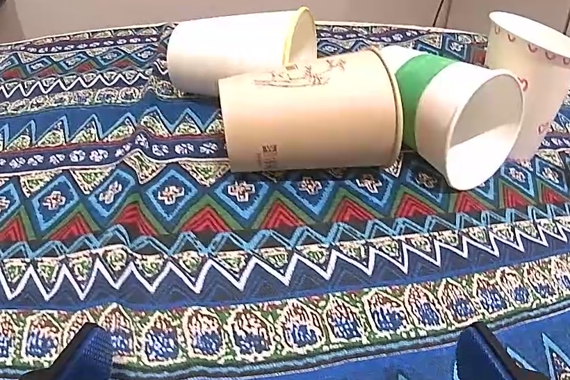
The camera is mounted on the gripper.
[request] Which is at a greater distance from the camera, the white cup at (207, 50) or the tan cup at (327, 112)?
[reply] white cup
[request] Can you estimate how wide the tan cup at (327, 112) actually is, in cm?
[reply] 5.4
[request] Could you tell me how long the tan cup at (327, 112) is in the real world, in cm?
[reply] 8.7
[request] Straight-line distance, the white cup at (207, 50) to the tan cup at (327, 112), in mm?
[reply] 107
